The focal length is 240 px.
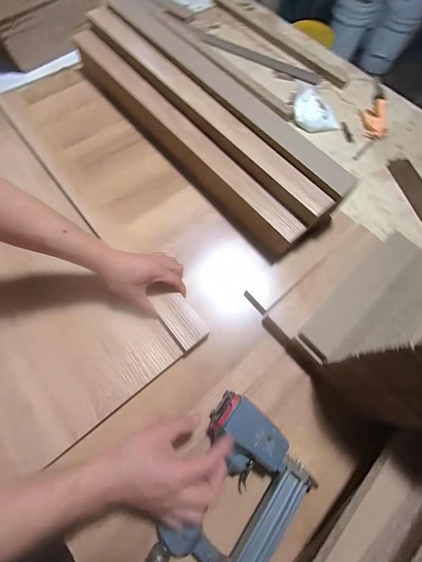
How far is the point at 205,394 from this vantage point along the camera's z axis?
400 millimetres

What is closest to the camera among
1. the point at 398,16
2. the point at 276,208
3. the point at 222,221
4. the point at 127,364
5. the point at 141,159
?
the point at 127,364

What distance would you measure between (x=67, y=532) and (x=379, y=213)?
2.662 ft

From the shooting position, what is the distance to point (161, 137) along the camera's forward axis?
554 mm

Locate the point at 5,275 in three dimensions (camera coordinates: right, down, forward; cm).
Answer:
(-38.6, -1.1, 44.1)

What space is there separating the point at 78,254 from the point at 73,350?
17.0 centimetres

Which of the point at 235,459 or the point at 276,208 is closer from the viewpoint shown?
the point at 235,459

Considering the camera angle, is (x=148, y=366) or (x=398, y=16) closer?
(x=148, y=366)

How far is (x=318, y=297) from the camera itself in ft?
1.407

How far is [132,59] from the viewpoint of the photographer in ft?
1.834

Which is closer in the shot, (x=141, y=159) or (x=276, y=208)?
(x=276, y=208)

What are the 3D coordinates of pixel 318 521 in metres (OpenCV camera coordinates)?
(0.152, 0.340, 0.332)

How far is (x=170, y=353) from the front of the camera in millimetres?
404

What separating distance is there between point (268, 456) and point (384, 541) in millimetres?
142

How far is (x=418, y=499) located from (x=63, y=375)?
1.661ft

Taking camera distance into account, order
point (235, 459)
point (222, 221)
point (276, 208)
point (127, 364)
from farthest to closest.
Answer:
point (222, 221) → point (276, 208) → point (127, 364) → point (235, 459)

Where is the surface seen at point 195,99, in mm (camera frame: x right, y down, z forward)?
(-33, -393, 508)

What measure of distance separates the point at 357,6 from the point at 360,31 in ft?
0.471

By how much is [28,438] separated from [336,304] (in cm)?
53.2

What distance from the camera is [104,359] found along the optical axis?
1.296 ft

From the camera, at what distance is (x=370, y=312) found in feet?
1.289

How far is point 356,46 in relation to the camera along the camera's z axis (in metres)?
1.724

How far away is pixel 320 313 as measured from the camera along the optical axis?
0.412m
